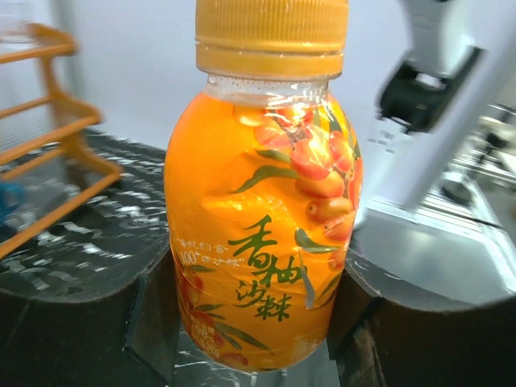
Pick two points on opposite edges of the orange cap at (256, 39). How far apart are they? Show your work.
True span ~ 3.7 cm
Opposite edges: (197, 39), (344, 39)
Apparent span = 344 - 197 = 147 px
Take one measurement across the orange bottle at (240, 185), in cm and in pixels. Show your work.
True span ~ 5.7 cm
Opposite edges: (165, 185), (360, 185)
Apparent span = 360 - 165 = 195 px
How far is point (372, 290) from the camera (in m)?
0.082
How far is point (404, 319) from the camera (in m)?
0.063
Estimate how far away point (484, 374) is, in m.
0.042
